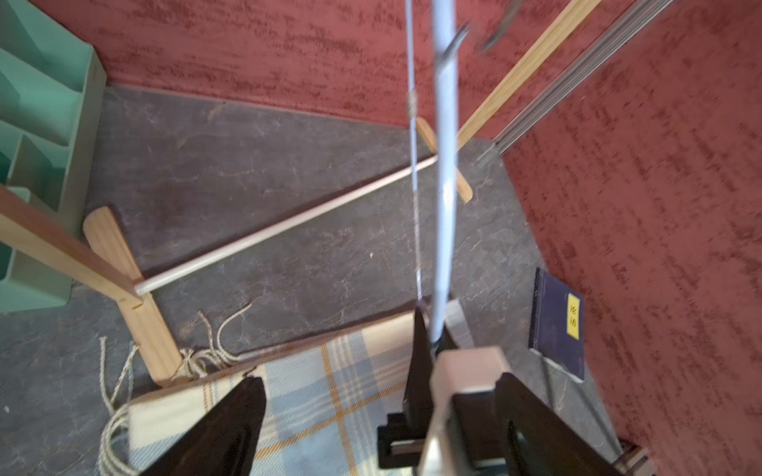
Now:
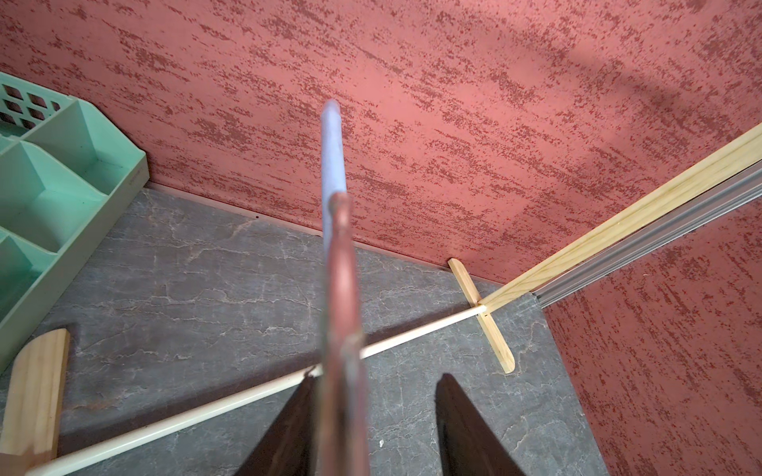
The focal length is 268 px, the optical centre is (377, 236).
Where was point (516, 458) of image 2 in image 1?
[472, 254]
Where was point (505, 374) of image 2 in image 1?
[465, 203]
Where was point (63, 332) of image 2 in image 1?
[107, 209]
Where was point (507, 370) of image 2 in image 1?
[466, 199]
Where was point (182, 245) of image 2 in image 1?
[167, 134]
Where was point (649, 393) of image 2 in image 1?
[575, 195]
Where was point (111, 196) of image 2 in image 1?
[85, 91]
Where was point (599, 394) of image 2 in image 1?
[541, 208]
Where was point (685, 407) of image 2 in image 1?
[598, 197]
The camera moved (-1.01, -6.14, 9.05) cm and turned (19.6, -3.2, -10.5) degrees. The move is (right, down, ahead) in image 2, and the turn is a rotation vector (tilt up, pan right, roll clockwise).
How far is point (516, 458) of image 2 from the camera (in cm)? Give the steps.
In image 1: (472, 254)
Lens distortion: small, but non-square pixels can throw off triangulation
Estimated depth ≈ 40.7 cm
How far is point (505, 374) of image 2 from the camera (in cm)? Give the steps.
In image 1: (465, 203)
Lens distortion: small, but non-square pixels can throw off triangulation
Estimated depth ≈ 48.8 cm
